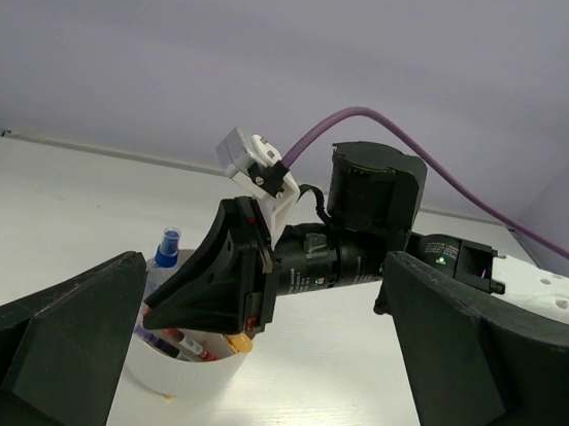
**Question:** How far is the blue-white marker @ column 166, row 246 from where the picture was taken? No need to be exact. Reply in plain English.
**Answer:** 0.41 m.

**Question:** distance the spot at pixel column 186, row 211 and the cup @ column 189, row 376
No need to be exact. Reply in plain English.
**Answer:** About 0.32 m apart.

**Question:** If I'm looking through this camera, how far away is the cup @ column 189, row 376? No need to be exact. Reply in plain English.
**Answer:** 0.39 m or so.

